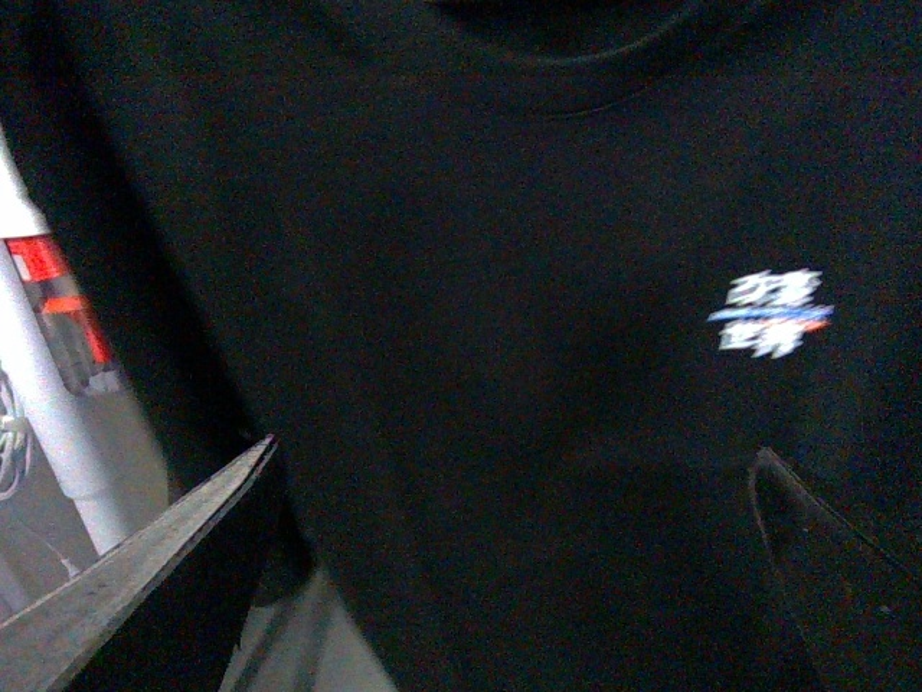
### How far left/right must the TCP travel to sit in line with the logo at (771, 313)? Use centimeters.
11.9 centimeters to the right.

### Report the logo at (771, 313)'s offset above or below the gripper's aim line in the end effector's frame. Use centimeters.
The gripper should go 3.7 centimeters down.

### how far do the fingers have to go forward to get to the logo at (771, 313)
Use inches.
5.3 inches ahead.

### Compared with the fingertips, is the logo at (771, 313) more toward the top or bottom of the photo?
The logo at (771, 313) is nearer the top of the photo than the fingertips.

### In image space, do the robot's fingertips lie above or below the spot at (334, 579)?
The robot's fingertips appear above the spot at (334, 579) in the picture.

